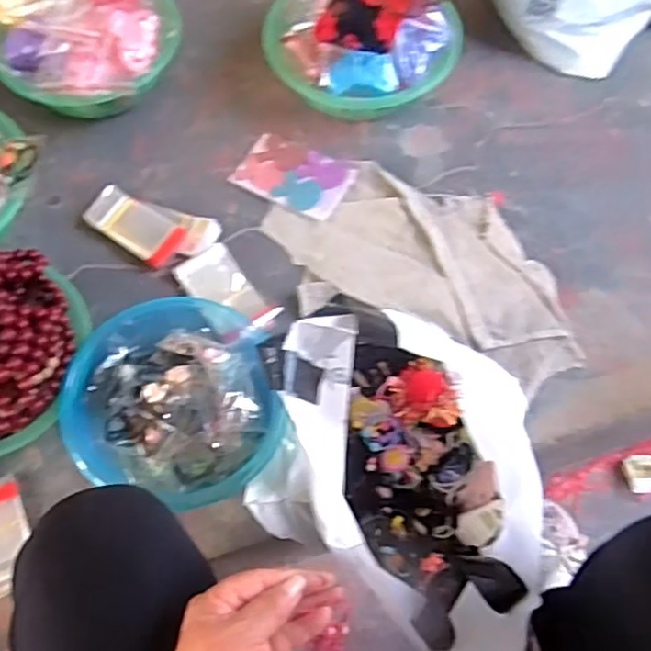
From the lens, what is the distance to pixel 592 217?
90.8 cm

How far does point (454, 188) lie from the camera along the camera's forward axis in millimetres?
902

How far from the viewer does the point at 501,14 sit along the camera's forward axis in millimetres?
1037

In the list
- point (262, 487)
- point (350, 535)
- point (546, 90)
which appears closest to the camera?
point (350, 535)

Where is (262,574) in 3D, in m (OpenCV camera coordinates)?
(-0.042, 0.166, 0.415)

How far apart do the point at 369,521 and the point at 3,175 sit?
22.99 inches

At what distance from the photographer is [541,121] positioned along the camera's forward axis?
98.1 centimetres

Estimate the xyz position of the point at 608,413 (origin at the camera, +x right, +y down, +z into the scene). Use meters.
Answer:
(0.315, 0.108, 0.777)

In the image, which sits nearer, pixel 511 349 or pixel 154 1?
pixel 511 349

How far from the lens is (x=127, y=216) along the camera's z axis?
83.4 cm

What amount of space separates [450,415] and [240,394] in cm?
21.0

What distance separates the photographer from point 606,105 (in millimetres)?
1011

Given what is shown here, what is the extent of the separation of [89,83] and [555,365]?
65.3 cm

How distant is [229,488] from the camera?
664mm

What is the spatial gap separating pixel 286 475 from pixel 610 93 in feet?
2.390

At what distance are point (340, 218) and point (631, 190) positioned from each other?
0.376 meters

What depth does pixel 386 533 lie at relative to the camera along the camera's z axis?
0.631 metres

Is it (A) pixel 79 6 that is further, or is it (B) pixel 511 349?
(A) pixel 79 6

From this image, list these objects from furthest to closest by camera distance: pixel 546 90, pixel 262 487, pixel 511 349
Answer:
1. pixel 546 90
2. pixel 511 349
3. pixel 262 487

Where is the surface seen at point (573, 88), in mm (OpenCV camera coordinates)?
(334, -310, 1024)

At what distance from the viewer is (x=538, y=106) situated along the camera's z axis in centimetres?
99.7

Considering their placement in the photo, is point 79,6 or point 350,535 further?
point 79,6

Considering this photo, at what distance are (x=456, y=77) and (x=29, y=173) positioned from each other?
59.4 cm
